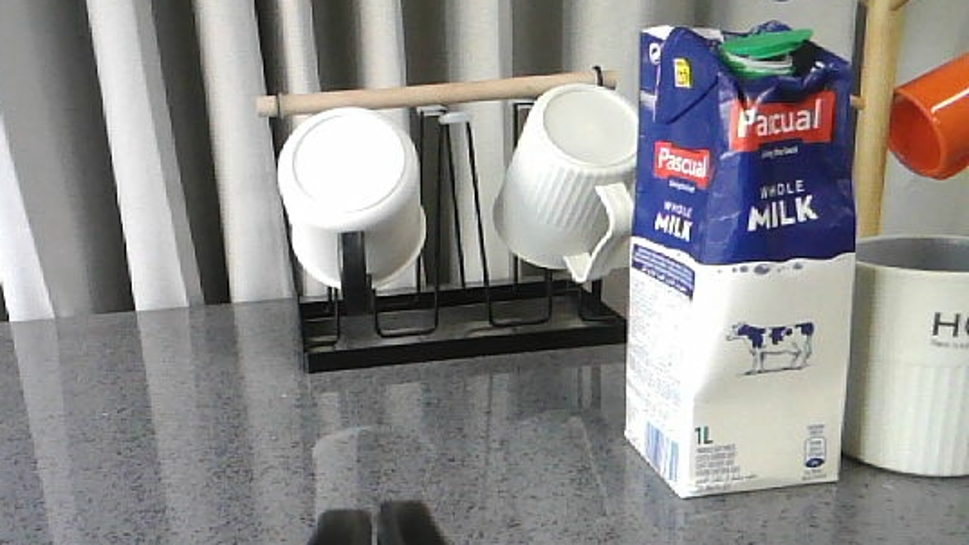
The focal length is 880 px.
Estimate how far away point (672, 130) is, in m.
0.39
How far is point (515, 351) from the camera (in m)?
0.59
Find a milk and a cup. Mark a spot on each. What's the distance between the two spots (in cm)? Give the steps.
Milk: pixel (738, 257), depth ≈ 35.1 cm
Cup: pixel (913, 356), depth ≈ 37.8 cm
Gap across the image ≈ 9.3 cm
Depth gap = 37.8 − 35.1 = 2.7 cm
Distance = √(gap across the image² + depth gap²) = √(9.3² + 2.7²) = 9.7 cm
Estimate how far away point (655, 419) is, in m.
0.41
